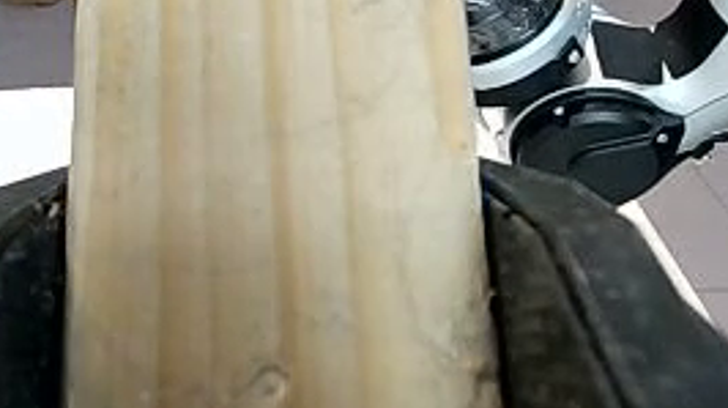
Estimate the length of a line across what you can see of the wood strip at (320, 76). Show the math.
True span ≈ 3.9 cm
Endpoints: (78, 76), (466, 76)
Span in pixels = 466 − 78 = 388 px
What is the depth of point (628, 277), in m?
0.07
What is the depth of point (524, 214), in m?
0.07
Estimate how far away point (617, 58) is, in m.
0.36
